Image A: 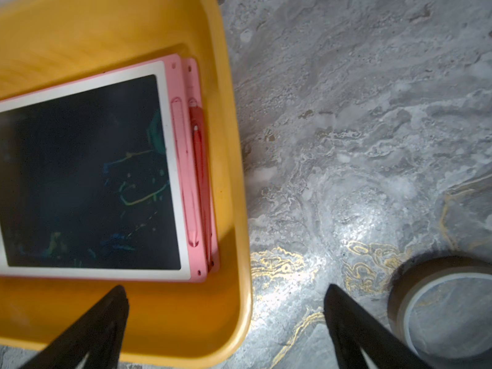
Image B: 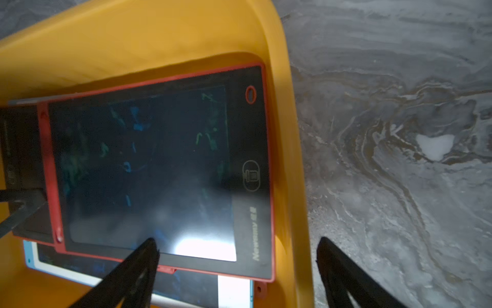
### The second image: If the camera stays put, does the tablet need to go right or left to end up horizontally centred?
Right.

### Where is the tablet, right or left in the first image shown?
Left.

